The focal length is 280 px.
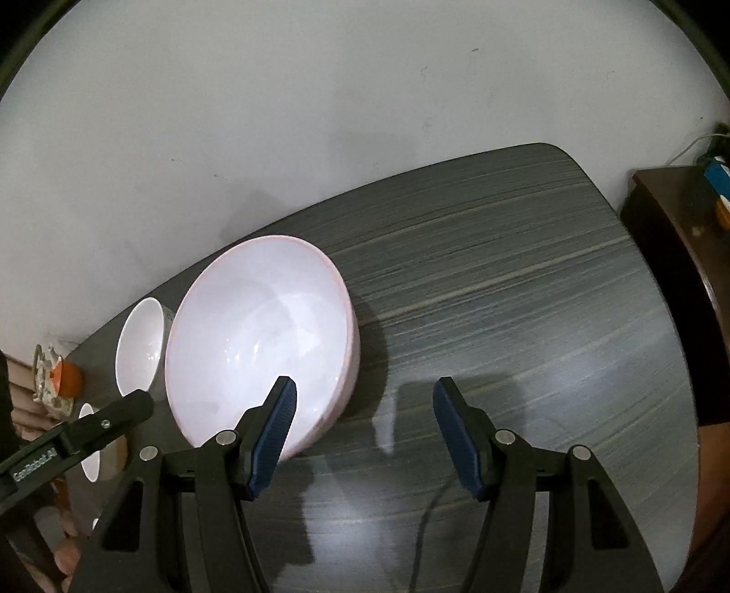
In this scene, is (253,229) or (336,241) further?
(253,229)

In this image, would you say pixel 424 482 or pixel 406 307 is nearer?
pixel 424 482

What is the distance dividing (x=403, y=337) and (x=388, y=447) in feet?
0.279

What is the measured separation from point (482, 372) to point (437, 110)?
0.246m

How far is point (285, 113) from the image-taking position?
0.203 meters

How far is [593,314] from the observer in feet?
0.583

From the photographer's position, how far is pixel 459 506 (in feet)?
0.516

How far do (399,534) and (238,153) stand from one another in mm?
360

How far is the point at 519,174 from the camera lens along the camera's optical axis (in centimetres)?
24.2

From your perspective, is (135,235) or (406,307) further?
(135,235)

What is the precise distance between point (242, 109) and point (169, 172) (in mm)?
104

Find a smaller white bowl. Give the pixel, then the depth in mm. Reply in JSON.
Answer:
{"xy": [139, 347], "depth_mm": 259}

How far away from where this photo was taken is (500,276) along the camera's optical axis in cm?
21.2

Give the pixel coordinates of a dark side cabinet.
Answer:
(675, 237)

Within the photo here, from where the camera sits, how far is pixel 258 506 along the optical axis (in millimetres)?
189

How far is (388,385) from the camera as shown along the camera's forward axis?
20.5 cm

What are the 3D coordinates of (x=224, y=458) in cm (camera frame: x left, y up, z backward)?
(4.0, -4.3, -6.5)

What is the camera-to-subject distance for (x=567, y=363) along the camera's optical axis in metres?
0.172

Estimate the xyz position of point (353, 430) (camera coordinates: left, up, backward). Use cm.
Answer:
(0.9, -9.3, -19.8)
